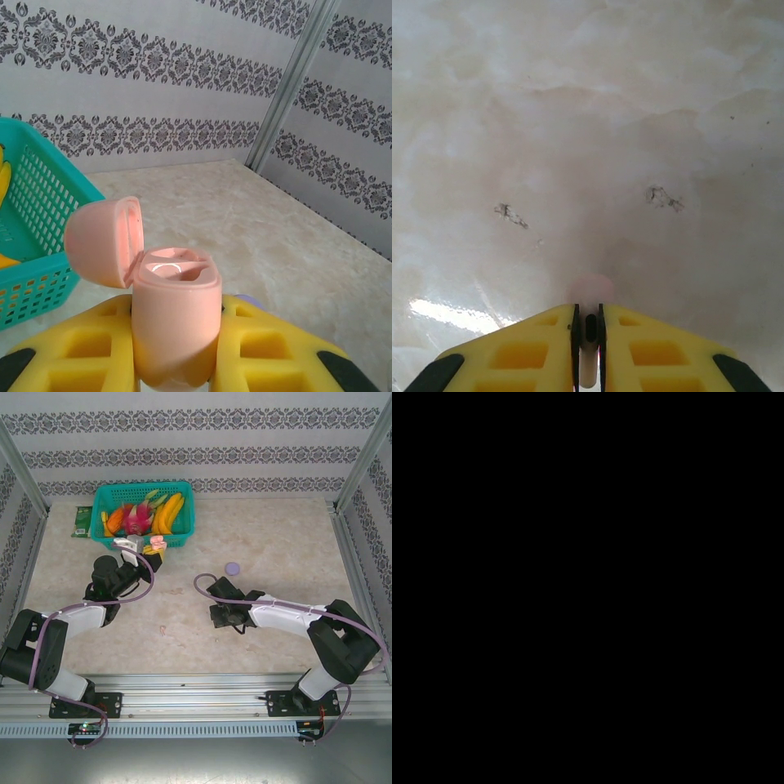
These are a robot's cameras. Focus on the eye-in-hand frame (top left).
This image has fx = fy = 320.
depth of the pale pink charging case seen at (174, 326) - 7cm
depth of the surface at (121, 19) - 45cm
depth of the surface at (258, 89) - 75cm
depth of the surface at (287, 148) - 83cm
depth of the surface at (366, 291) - 52cm
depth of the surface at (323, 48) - 74cm
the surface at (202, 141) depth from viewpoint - 72cm
